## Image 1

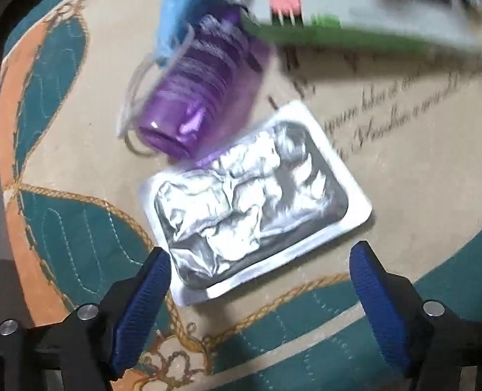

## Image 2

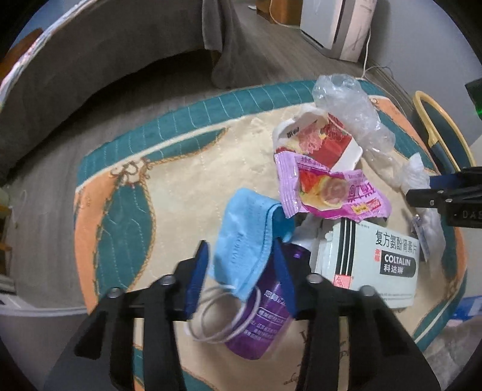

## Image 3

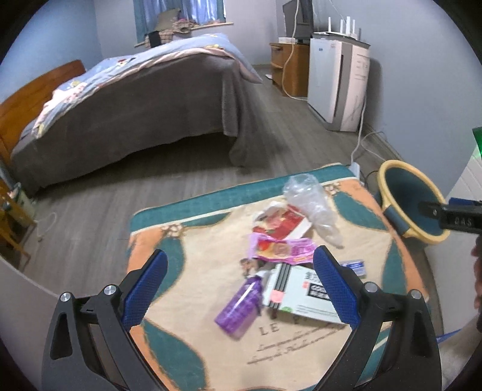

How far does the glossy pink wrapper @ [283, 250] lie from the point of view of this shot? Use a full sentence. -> The camera's distance to the glossy pink wrapper @ [283, 250] comes out to 262 mm.
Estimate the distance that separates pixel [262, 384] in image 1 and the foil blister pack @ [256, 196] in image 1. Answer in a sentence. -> Taking depth into account, pixel [262, 384] in image 1 and the foil blister pack @ [256, 196] in image 1 are 93 mm apart.
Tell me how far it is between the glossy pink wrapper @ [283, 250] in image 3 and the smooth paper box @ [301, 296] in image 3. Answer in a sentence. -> As the crow flies, the glossy pink wrapper @ [283, 250] in image 3 to the smooth paper box @ [301, 296] in image 3 is 76 mm.
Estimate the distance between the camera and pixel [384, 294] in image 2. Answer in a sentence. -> Along the camera's viewing axis, pixel [384, 294] in image 2 is 101 mm out.
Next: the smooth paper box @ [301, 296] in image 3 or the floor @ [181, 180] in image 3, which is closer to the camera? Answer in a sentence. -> Comparing the smooth paper box @ [301, 296] in image 3 and the floor @ [181, 180] in image 3, the smaller distance from the camera belongs to the smooth paper box.
